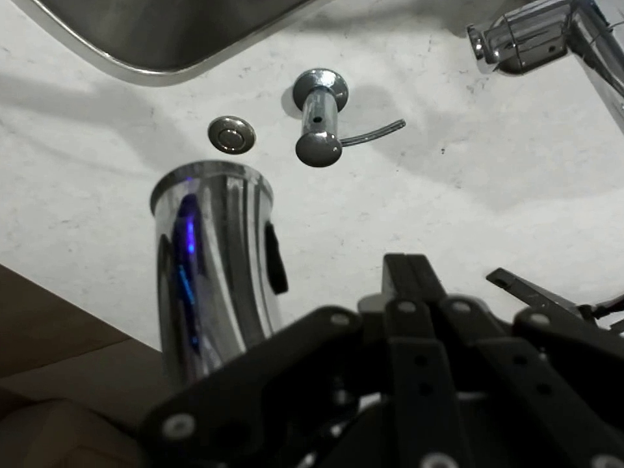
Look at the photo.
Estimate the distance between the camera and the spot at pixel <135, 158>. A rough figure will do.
That's 51 centimeters.

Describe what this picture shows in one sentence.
A black gripper is held over a pale speckled countertop with a metal sink, chrome fixtures and a large shiny metal cylinder.

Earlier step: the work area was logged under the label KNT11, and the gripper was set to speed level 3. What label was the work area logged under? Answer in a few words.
KNT11

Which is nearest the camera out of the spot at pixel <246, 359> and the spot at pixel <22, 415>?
the spot at pixel <246, 359>

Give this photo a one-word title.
Countertop

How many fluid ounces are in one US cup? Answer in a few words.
8 fluid ounces

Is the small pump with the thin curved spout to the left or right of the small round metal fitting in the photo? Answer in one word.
Right

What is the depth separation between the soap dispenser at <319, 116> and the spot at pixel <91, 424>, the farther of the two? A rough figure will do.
by 377 centimeters

